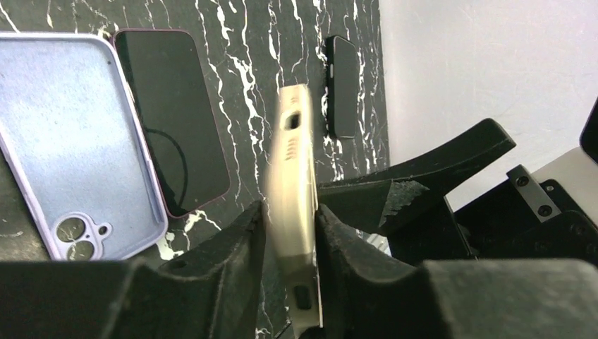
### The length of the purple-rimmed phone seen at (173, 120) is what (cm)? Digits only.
14.6

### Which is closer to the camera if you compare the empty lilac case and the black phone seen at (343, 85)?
empty lilac case

